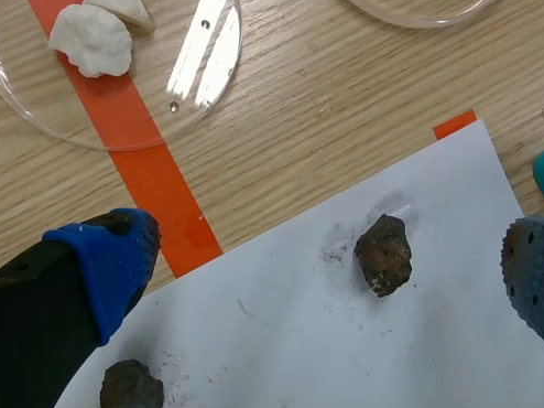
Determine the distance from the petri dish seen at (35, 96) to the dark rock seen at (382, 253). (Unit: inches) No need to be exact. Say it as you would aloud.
five inches
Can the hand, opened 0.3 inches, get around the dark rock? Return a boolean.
false
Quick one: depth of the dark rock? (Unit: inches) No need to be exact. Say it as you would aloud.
six inches
